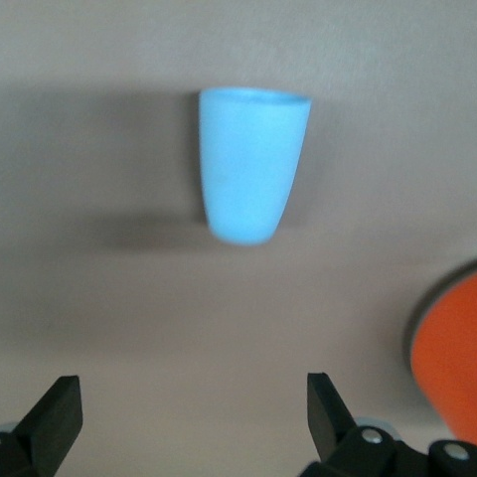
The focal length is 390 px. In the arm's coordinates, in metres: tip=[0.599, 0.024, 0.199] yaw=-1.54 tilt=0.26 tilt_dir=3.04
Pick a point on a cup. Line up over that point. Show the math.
Cup: at (249, 164)
Where the gripper would land: (212, 227)
Gap right in the image ≈ 0.029 m
Gap up in the image ≈ 0.069 m
Image right, in the arm's axes = (cos(yaw), sin(yaw)) = (cos(-1.54), sin(-1.54)) = (0.031, -1.000)
Image up, in the arm's axes = (-sin(yaw), cos(yaw)) = (1.000, 0.031)
Move = gap right × image right + gap up × image up = 0.029 × (0.031, -1.000) + 0.069 × (1.000, 0.031) = (0.070, -0.027) m
New position = tip + move = (0.599, 0.024) + (0.070, -0.027) = (0.669, -0.003) m
Distance to move = √(0.070² + (-0.027)²) = 0.075 m
Lined up already (within 0.02 m)? 0.075 ≥ 0.02, so no
